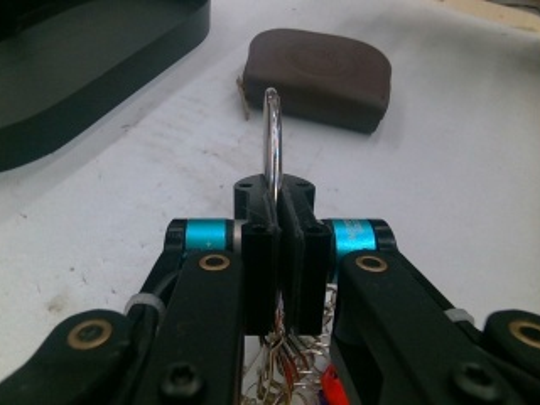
How much is the width of the brown pouch?
Around 101 millimetres, I'd say.
